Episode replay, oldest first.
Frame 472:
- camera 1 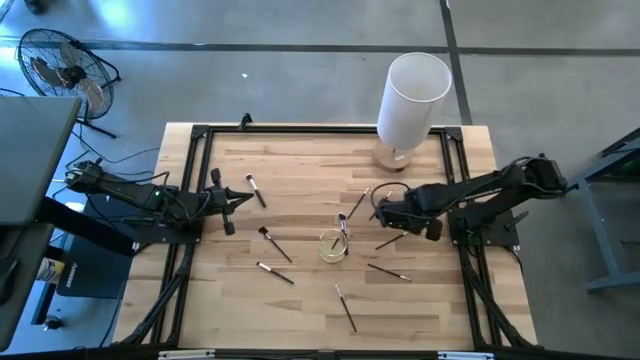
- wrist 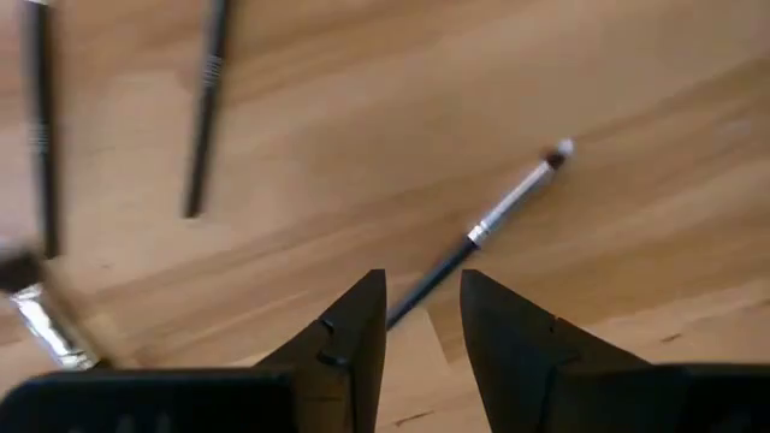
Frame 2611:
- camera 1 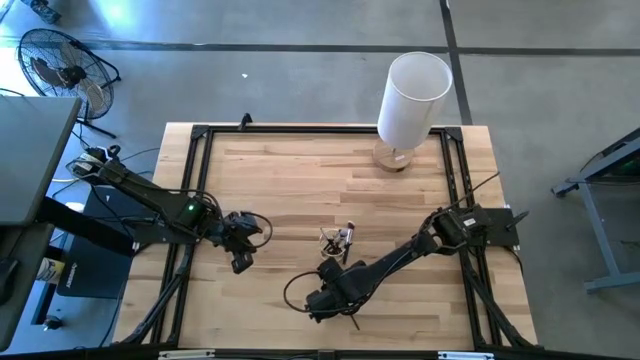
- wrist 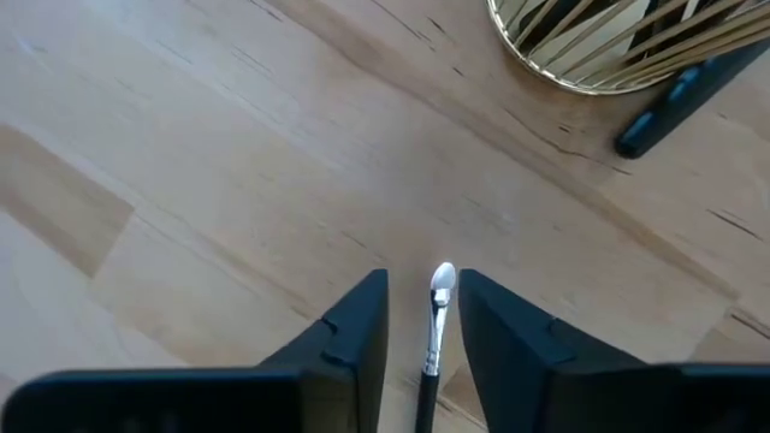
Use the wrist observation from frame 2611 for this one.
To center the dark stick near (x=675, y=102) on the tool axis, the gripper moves 3in right and 2in up.
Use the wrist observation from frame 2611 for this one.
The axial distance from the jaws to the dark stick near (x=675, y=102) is 1in.
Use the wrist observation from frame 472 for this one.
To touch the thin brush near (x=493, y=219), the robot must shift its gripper 1in right, 0in up and 2in forward.
